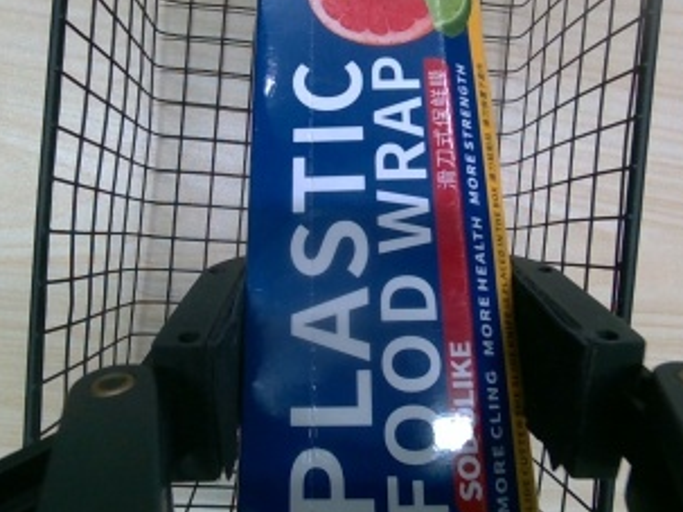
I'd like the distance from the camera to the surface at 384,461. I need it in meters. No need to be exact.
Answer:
Approximately 0.07 m.
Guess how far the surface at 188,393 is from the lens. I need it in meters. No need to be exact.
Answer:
Looks like 0.07 m.
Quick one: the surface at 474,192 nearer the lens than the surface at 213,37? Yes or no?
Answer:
yes
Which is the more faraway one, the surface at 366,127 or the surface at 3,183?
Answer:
Probably the surface at 3,183.
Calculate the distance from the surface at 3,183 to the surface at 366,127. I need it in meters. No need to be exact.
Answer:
0.17 m or so.
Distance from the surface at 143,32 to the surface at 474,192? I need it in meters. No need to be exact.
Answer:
Approximately 0.15 m.
